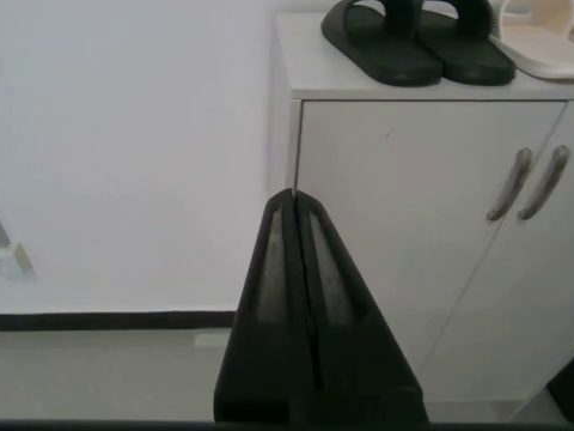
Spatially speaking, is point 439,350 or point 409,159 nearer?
point 409,159

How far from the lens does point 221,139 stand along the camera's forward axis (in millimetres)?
593

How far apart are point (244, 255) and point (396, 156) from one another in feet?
1.489

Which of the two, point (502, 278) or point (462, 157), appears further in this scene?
point (502, 278)

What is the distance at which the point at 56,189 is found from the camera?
62.1cm

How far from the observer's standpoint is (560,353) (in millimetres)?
605

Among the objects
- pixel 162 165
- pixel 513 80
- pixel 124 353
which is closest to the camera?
pixel 513 80

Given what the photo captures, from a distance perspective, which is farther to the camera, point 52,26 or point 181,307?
point 181,307

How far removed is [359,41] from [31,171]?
1.783ft

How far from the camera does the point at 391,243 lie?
414 mm

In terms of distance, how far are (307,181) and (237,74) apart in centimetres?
26.6

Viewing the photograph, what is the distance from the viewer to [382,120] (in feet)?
1.039

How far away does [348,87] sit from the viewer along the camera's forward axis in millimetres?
297

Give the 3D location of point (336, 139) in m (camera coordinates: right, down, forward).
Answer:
(0.039, -0.062, 0.322)

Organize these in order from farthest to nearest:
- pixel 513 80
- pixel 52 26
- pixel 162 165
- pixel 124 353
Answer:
pixel 124 353 → pixel 162 165 → pixel 52 26 → pixel 513 80

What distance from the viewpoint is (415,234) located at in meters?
0.408

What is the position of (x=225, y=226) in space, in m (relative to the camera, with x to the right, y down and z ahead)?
(-0.115, 0.021, 0.705)

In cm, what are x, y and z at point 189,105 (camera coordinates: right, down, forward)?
(-14.3, -15.9, 55.8)

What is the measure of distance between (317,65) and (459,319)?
1.260ft

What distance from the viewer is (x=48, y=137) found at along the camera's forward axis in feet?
1.844

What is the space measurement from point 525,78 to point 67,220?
2.251ft

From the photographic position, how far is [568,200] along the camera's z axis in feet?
1.322

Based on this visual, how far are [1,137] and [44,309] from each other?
0.420 meters
